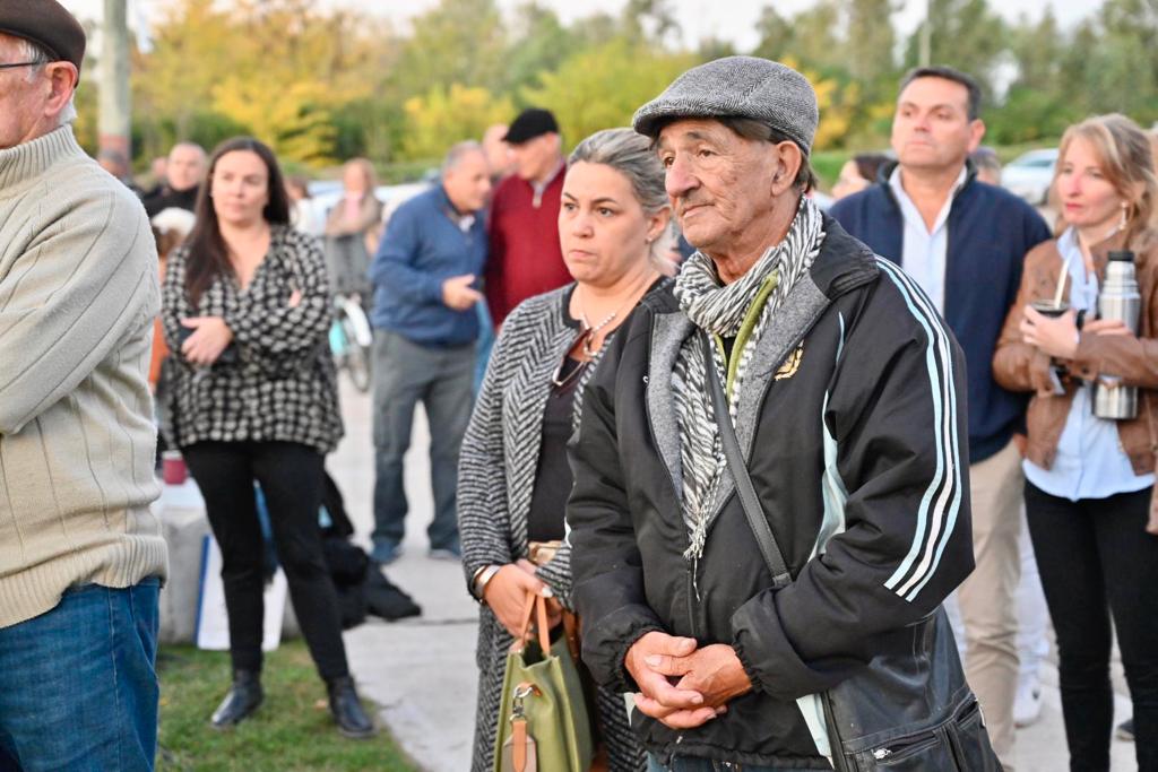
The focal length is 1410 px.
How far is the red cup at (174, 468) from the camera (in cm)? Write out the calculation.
Opposite edges: (174, 450), (174, 485)
Physical span ≈ 15.8 cm
Apparent span = 485 − 450 = 35 px
Distance from the camera = focal length × physical span ÷ apparent span = 1410 × 15.8 ÷ 35 = 636.5 cm
